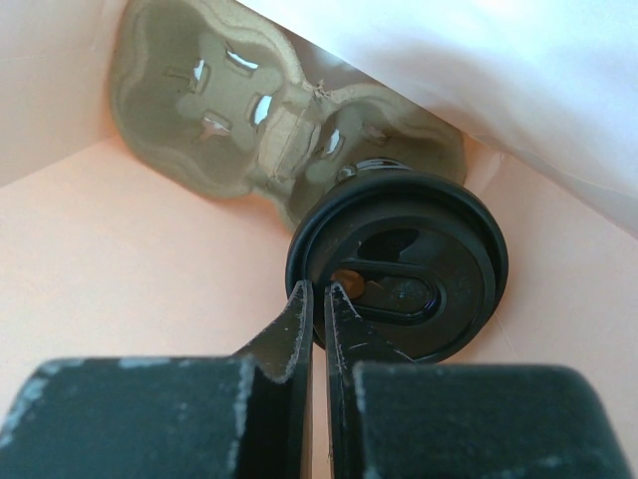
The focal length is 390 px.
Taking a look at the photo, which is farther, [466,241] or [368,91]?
[368,91]

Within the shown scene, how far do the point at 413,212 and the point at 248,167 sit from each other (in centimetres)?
11.6

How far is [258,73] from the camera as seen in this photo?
0.215 meters

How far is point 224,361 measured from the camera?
0.035 m

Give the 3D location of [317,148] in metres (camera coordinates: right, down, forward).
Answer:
(-0.003, -0.055, 0.227)

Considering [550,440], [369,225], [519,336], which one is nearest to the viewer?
[550,440]

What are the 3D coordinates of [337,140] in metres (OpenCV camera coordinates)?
(0.009, -0.062, 0.238)

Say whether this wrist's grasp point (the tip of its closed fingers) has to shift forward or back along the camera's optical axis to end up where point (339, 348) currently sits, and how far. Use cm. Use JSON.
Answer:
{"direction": "back", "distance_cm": 6.7}

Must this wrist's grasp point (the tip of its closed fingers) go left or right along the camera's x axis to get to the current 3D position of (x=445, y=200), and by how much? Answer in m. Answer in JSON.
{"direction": "right", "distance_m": 0.047}

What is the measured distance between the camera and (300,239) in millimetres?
150

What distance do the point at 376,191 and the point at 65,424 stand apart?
125 millimetres

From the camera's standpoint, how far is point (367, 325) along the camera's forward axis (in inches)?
3.84

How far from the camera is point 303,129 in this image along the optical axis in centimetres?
20.5

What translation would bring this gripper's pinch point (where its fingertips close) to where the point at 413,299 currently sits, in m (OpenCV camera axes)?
(0.037, 0.007, 0.008)

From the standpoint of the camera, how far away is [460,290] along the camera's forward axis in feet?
0.497

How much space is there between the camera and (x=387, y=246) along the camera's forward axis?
14.9cm

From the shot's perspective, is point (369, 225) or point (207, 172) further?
point (207, 172)

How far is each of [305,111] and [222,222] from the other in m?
0.077

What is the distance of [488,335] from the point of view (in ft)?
0.609

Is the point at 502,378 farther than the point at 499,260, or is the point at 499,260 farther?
the point at 499,260

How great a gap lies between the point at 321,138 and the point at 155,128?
0.308ft

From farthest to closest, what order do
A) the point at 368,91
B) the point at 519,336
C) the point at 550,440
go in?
the point at 368,91 > the point at 519,336 > the point at 550,440

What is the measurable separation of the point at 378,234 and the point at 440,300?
3.8 centimetres

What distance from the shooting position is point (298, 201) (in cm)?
24.0

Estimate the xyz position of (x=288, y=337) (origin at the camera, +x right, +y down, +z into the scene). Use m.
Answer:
(-0.008, 0.022, 0.090)

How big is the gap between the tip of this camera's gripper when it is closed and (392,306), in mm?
33
